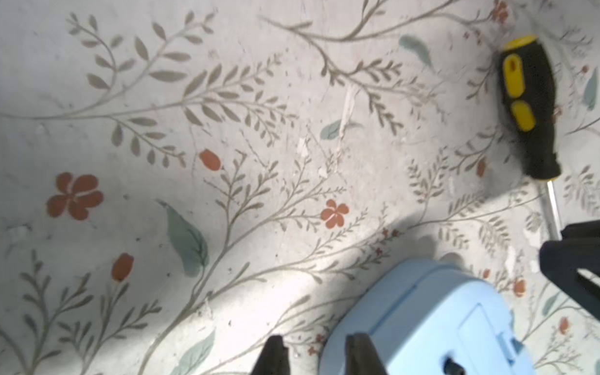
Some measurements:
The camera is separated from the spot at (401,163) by 17 centimetres.
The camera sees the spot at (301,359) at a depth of 15 centimetres.
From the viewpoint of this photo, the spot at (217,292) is 14 centimetres away.
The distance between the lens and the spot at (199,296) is 13 centimetres.
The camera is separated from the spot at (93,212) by 12 centimetres.
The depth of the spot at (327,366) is 15 centimetres.
